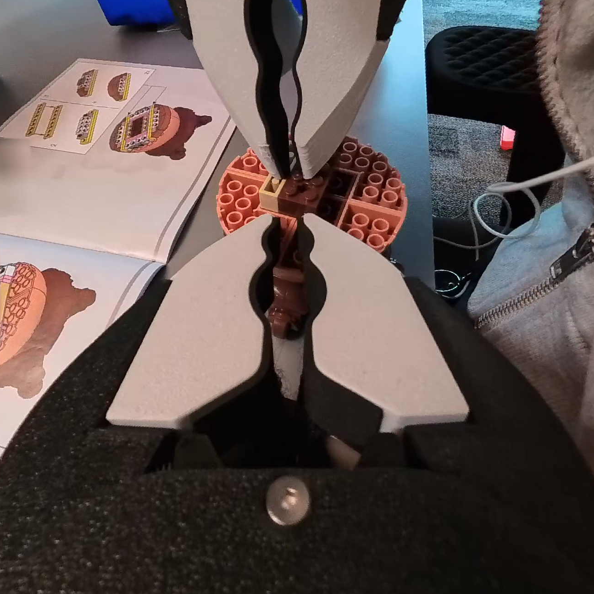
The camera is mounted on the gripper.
Of the point at <136, 252> and the point at <26, 70>, which lies nearer to the camera?
=> The point at <136, 252>
Give me the range from the camera to the point at <336, 131>.
=> 4.7 inches
Guess how far the point at <522, 257> is from the lens.
=> 7.0 inches
Is it the case that the point at <408, 498> is closer to the camera than the point at <199, 194>?
=> Yes
Camera-to-point at <177, 60> range?
=> 11.9 inches
How far is the point at <26, 70> from the point at <336, 131>?
=> 13.6 inches
How long would a straight line from the point at <522, 257> to the point at <136, 252> be?
=> 7.9 inches
